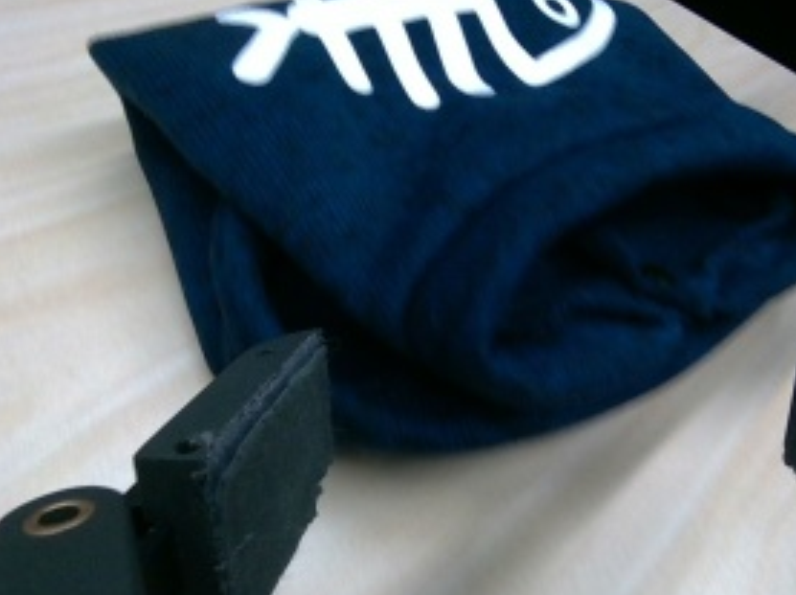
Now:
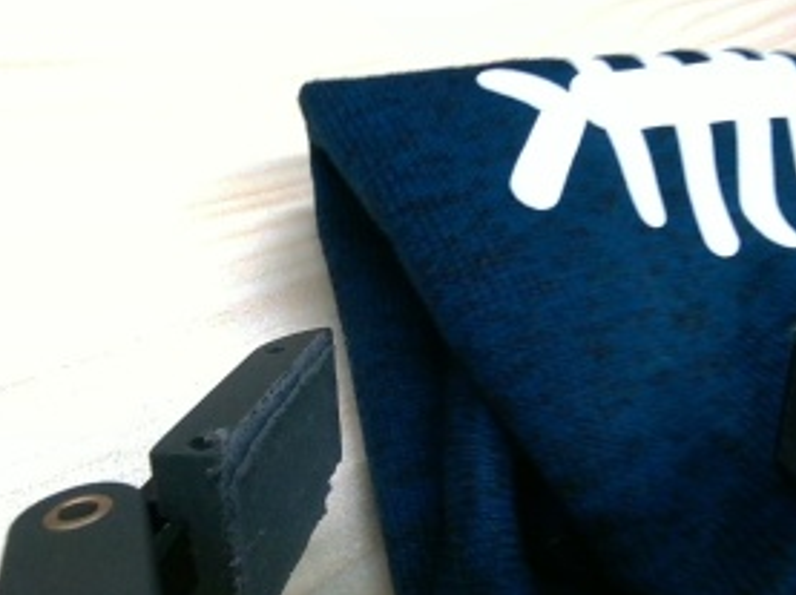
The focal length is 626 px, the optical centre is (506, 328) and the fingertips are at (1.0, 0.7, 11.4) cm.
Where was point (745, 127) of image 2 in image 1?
[437, 22]
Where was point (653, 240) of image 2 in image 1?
[365, 103]
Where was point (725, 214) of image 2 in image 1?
[426, 80]
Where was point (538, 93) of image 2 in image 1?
[261, 19]
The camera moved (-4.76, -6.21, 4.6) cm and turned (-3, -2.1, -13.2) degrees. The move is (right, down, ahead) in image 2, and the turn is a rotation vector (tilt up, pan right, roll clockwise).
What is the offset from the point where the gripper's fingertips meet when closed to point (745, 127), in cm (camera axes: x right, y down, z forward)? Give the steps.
Match in image 1: (437, 22)
Lens distortion: small
Corrected for the turn = (437, 22) rotated by (3, 2.1, 13.2) degrees = (536, -24)
Disparity in x = 536 - 745 = -209 px
Pixels from centre = 536 - 506 = 30 px
Depth = (focal length * move right - pixels from centre * move ahead) / disparity = (626 * (-4.76) - 30 * 4.6) / (-209) = (-2979.76 - 138) / (-209) = -3117.76 / (-209) = 14.9 cm
Right of the camera = (x - centre x) * depth / focal length = (745 - 506) * 14.9 / 626 = 5.7 cm
Down from the camera = (y - centre y) * depth / focal length = (127 - 328) * 14.9 / 626 = -4.8 cm
Offset = (right, down, depth) - fingertips = (5.7, -4.8, 14.9) - (1.0, 0.7, 11.4) = (4.7, -5.5, 3.5) cm
Would the fingertips close on that exact spot? no
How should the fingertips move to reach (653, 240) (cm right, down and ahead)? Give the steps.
Match in image 1: (365, 103)
Lens distortion: small
Corrected for the turn = (365, 103) rotated by (3, 2.1, 13.2) degrees = (446, 43)
Disparity in x = 446 - 653 = -207 px
Pixels from centre = 446 - 506 = -60 px
Depth = (focal length * move right - pixels from centre * move ahead) / disparity = (626 * (-4.76) - (-60) * 4.6) / (-207) = (-2979.76 - (-276)) / (-207) = -2703.76 / (-207) = 13.1 cm
Right of the camera = (x - centre x) * depth / focal length = (653 - 506) * 13.1 / 626 = 3.1 cm
Down from the camera = (y - centre y) * depth / focal length = (240 - 328) * 13.1 / 626 = -1.8 cm
Offset = (right, down, depth) - fingertips = (3.1, -1.8, 13.1) - (1.0, 0.7, 11.4) = (2.1, -2.5, 1.7) cm
Would the fingertips close on that exact spot? no
